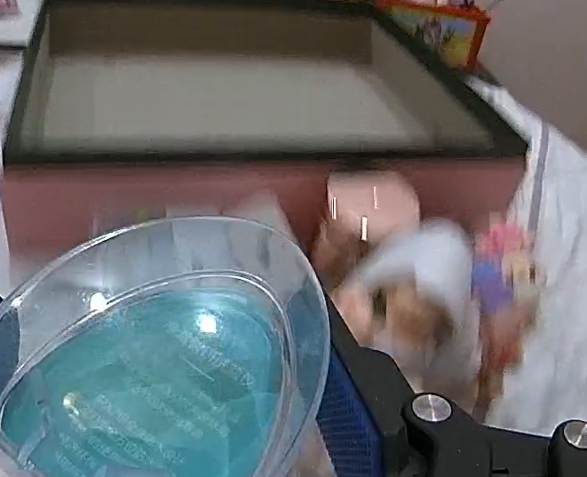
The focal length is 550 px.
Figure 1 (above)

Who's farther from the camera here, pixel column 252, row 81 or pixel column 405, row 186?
pixel column 252, row 81

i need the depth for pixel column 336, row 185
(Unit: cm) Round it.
approx. 25 cm

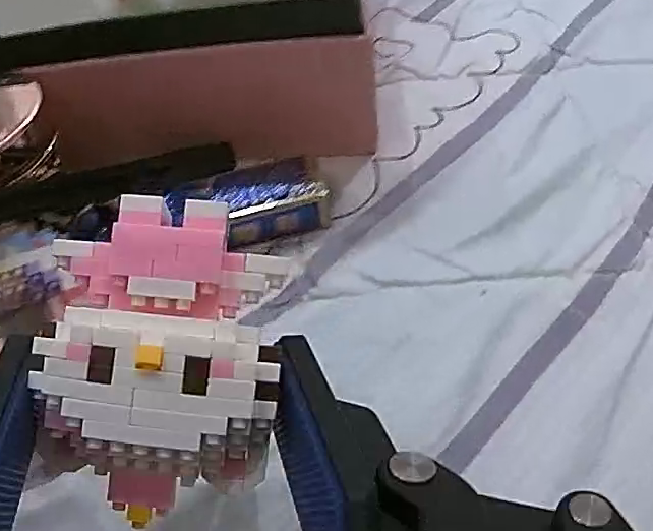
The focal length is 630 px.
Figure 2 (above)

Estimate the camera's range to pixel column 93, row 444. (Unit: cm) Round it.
approx. 10 cm

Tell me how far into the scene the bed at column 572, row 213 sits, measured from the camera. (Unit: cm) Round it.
approx. 19 cm

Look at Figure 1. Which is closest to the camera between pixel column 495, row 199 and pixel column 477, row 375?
pixel column 477, row 375

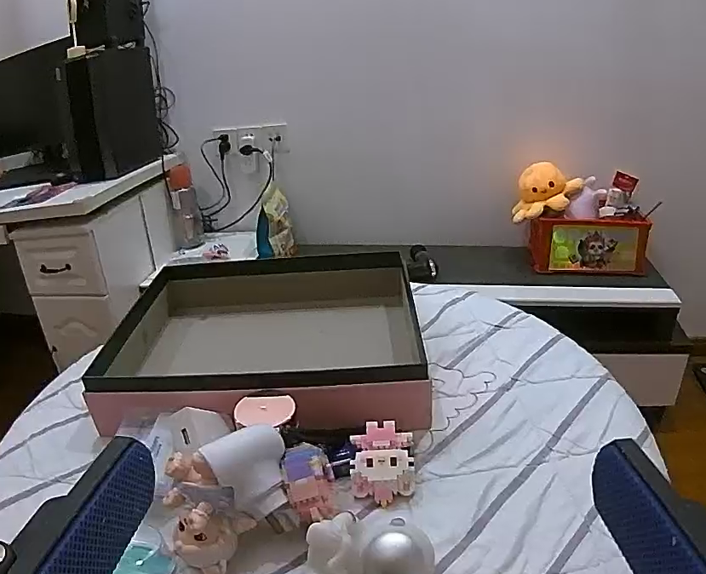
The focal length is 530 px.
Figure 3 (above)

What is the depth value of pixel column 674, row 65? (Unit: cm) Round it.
approx. 125 cm

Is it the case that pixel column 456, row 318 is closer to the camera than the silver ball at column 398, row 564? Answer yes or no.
no

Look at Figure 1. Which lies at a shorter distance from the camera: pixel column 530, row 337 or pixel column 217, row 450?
pixel column 217, row 450

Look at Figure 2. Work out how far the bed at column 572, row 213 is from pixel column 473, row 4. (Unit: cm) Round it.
approx. 12 cm

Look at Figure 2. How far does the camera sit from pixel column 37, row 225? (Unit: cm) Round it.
approx. 16 cm

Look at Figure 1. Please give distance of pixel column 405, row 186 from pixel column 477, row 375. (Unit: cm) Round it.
approx. 9 cm

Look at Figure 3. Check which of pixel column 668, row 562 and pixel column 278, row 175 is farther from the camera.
pixel column 278, row 175

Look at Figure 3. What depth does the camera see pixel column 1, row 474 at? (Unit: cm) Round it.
approx. 35 cm

